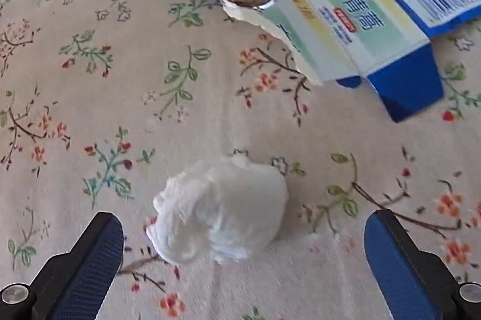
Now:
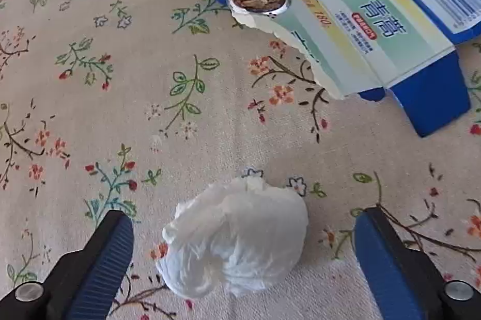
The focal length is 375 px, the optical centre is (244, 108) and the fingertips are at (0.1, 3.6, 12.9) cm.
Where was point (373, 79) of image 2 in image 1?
[351, 68]
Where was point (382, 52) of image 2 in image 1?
[360, 44]
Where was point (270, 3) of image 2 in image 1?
out of view
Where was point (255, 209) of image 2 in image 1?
[236, 180]
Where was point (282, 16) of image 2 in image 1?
[269, 11]
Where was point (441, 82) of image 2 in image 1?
[416, 72]
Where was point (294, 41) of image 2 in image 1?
[279, 33]
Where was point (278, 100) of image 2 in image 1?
[264, 87]
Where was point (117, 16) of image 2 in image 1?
[117, 10]
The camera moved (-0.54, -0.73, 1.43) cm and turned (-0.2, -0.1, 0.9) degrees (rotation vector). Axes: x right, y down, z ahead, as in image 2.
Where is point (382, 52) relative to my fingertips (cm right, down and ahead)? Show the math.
In image 1: (360, 44)
Lens distortion: too large to triangulate
Estimated depth ≈ 15.4 cm
Right of the camera ≈ 6.0 cm
Down from the camera ≈ -2.4 cm
From the fingertips = (right, down, depth) − fingertips = (6.0, -2.4, 15.4) − (0.1, 3.6, 12.9) = (5.9, -6.0, 2.5) cm
Is that point where the fingertips would close? no
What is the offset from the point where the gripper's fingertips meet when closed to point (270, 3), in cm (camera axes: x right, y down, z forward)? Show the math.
In image 1: out of view, so can't triangulate
Estimated depth ≈ 17.1 cm
Right of the camera = (x − centre x) × depth / focal length = (270 − 244) × 17.1 / 375 = 1.2 cm
Down from the camera = (y − centre y) × depth / focal length = (3 − 108) × 17.1 / 375 = -4.8 cm
From the fingertips = (right, down, depth) − fingertips = (1.2, -4.8, 17.1) − (0.1, 3.6, 12.9) = (1.1, -8.4, 4.2) cm
Is that point where the fingertips would close? no
